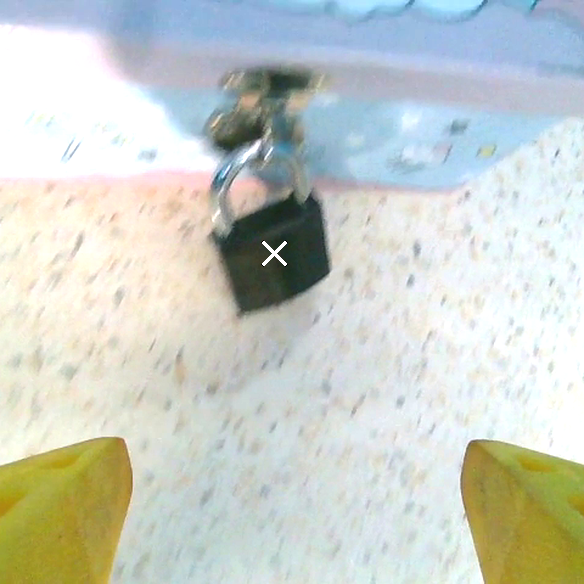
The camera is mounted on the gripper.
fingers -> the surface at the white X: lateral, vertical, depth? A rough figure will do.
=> Left by 0 inches; up by 1 inch; forward by 2 inches.
